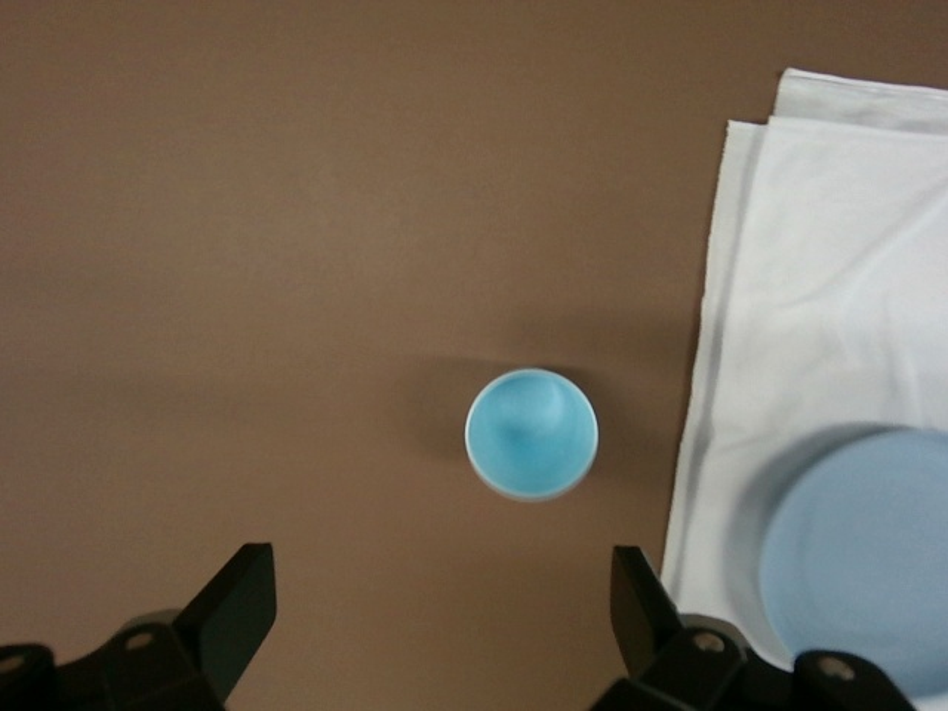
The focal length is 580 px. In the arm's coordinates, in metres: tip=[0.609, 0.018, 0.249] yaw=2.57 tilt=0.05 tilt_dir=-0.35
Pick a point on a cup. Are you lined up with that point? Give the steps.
Cup: at (532, 434)
Spot straight below the gripper: (479, 423)
Error right in the picture ~ 0.036 m
Error up in the picture ~ -0.014 m
Picture right, in the arm's axes = (cos(yaw), sin(yaw)) = (cos(2.57), sin(2.57)) = (-0.841, 0.541)
Picture up, in the arm's axes = (-sin(yaw), cos(yaw)) = (-0.541, -0.841)
Move = error right * picture right + error up * picture up = 0.036 * (-0.841, 0.541) + (-0.014) * (-0.541, -0.841) = (-0.023, 0.031) m
Goal = tip + move = (0.609, 0.018) + (-0.023, 0.031) = (0.586, 0.049) m
Distance to move = sqrt((-0.023)**2 + 0.031**2) = 0.039 m
Lined up (within 0.02 m)? 0.039 >= 0.02, so no
